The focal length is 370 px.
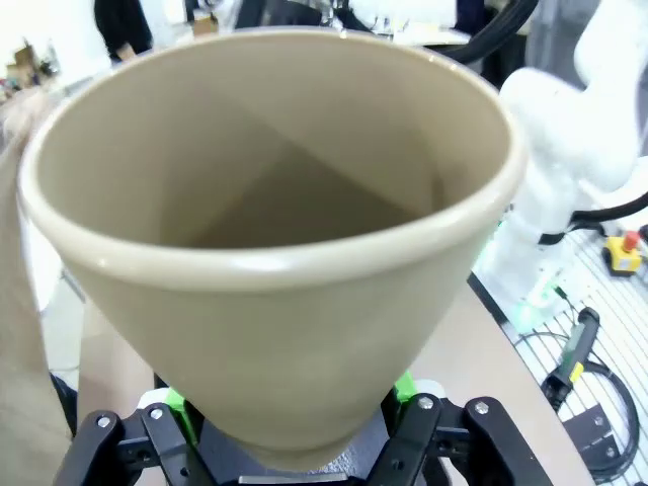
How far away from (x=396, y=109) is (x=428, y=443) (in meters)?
0.094

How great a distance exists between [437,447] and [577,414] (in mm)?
582

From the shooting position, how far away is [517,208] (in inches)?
21.36

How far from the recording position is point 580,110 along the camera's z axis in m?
0.375

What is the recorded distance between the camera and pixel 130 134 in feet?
0.288

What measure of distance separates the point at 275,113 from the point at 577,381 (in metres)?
0.673

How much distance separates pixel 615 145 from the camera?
1.139ft

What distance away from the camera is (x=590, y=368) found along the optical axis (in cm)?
50.8

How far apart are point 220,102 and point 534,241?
58.1cm

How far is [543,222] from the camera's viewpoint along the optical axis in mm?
507

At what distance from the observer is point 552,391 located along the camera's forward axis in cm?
48.0

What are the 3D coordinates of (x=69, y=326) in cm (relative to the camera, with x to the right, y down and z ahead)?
(-132.8, 40.6, 163.8)

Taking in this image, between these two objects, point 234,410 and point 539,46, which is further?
point 539,46

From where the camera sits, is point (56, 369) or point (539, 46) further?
point (539, 46)

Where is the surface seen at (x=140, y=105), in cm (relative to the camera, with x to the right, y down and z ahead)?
(-4.8, -4.0, 8.8)

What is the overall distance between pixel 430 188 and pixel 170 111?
79 mm

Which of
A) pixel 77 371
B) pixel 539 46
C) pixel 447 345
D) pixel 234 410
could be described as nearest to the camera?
pixel 234 410

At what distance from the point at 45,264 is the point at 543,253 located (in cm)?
101.7

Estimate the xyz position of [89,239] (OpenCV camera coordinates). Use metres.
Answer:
(-0.036, -0.002, 0.051)

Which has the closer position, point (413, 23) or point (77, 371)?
point (77, 371)

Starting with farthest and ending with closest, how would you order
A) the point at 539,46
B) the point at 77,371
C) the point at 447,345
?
the point at 539,46
the point at 77,371
the point at 447,345

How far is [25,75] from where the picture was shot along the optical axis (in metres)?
2.464

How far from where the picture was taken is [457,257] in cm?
5.5
